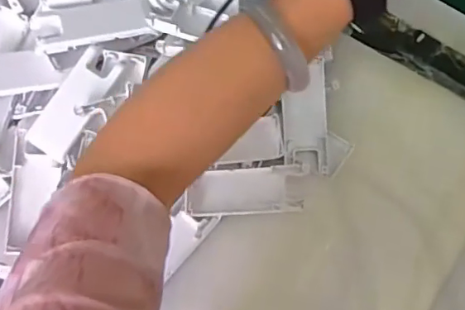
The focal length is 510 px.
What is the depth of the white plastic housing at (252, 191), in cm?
43.0
